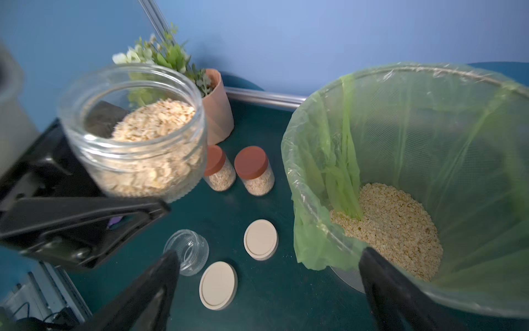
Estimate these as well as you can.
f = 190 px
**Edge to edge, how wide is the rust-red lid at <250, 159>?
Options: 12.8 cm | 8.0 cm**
8.0 cm

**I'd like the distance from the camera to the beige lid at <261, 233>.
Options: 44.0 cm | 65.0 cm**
44.0 cm

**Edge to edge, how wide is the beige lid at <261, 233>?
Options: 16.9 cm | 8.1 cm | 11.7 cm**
8.1 cm

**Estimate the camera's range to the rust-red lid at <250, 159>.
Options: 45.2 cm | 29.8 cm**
45.2 cm

